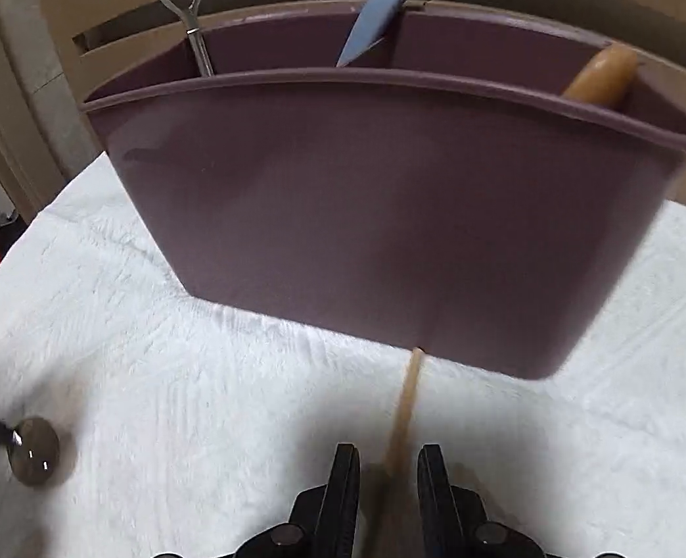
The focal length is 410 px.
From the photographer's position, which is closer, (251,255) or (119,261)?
(251,255)

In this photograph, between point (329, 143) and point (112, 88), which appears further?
point (112, 88)

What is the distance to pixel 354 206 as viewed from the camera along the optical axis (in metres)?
0.11

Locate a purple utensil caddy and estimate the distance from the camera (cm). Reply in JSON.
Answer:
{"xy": [391, 201], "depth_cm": 10.1}

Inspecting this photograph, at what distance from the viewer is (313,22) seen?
0.14 metres

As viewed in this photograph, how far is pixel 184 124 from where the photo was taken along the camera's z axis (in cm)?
10.5

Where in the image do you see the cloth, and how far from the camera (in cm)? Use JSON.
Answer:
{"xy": [654, 398], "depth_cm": 12.3}

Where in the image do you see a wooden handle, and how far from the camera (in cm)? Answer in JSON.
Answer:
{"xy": [602, 76], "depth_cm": 9.4}

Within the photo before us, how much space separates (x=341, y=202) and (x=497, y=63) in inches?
3.26

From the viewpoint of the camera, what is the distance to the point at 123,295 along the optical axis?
0.20m

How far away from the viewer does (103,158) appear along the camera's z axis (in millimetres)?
318

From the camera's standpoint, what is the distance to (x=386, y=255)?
118 mm

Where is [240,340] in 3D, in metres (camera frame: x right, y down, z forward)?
(-0.043, 0.025, 0.166)

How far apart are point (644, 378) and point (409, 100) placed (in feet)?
0.47

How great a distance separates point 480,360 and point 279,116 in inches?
4.20

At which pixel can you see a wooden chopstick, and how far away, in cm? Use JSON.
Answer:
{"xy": [405, 405], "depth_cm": 13.9}

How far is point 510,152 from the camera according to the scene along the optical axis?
0.08 metres

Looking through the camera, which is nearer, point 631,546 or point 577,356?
point 631,546

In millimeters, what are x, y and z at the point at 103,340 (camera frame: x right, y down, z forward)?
(-122, 25, 178)

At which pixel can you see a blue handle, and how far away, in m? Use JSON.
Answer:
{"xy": [385, 10], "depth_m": 0.123}

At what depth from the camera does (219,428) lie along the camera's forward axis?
0.14m

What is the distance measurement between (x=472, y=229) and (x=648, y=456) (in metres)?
0.11
